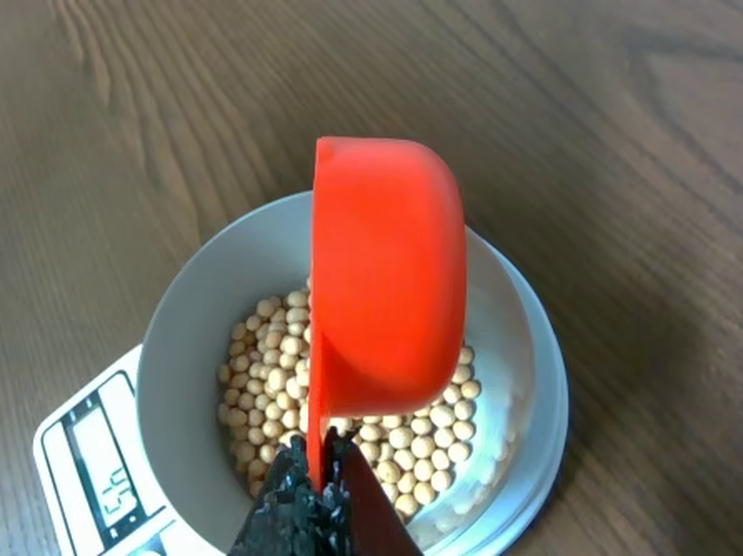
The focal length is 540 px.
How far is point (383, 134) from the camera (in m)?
0.29
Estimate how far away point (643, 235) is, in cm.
23.2
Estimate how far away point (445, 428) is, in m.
0.18
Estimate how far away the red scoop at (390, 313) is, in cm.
9.7
